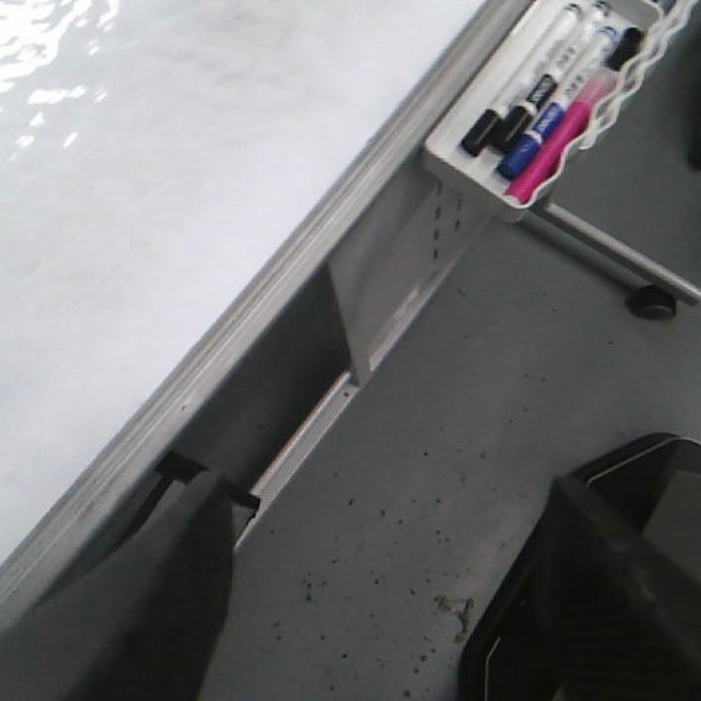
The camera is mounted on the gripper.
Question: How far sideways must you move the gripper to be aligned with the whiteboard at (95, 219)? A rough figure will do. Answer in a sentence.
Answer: It's 10 centimeters left.

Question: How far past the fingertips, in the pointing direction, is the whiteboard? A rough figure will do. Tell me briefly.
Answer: Estimated 15 centimeters.

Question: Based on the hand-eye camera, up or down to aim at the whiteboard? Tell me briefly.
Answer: Up.

